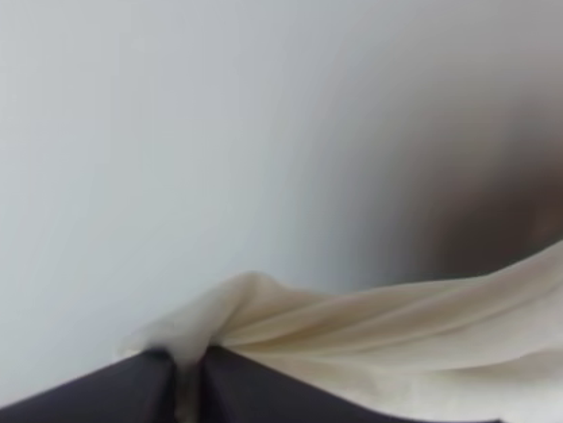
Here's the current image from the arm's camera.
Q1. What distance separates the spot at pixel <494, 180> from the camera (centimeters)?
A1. 64.1 cm

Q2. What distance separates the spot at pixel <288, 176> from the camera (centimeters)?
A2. 52.8 cm

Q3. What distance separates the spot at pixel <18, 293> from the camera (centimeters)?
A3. 46.4 cm

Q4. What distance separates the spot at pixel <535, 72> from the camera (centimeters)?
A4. 61.5 cm

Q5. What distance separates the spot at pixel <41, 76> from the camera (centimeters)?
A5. 40.2 cm

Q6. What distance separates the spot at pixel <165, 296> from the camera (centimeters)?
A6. 52.4 cm

